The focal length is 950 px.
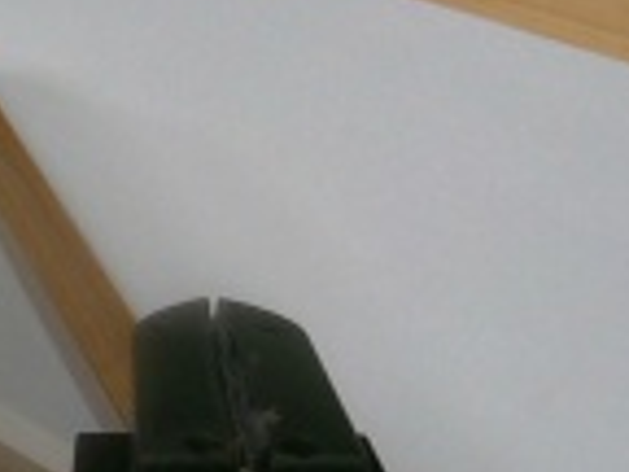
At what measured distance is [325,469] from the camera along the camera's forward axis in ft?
0.260

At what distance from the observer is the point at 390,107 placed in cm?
31.0

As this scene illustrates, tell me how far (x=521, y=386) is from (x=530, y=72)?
0.121 metres

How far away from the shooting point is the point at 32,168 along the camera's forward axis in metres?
0.270

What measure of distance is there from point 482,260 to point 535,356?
3.2 cm

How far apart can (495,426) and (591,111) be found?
0.119m

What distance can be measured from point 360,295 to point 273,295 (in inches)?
0.89

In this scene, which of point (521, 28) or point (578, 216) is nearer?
point (578, 216)

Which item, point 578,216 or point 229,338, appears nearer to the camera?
point 229,338

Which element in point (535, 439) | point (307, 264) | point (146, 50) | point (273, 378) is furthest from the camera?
point (146, 50)

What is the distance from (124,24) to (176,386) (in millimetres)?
274

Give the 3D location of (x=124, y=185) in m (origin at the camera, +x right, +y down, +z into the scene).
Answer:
(-0.057, -0.015, 0.285)

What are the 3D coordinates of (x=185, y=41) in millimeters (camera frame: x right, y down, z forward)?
(-45, -67, 335)

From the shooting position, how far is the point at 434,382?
0.778 feet

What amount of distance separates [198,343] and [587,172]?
0.667 feet

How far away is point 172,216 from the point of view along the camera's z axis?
276mm

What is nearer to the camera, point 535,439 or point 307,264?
point 535,439

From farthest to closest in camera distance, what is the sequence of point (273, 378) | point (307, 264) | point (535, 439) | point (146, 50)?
1. point (146, 50)
2. point (307, 264)
3. point (535, 439)
4. point (273, 378)

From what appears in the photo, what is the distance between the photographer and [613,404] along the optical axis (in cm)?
23.4

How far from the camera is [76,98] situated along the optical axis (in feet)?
1.030

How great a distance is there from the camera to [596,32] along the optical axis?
36.5 centimetres

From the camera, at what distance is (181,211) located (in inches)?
10.90

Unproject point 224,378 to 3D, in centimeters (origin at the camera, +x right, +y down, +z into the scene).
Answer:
(-0.9, 1.4, 9.5)
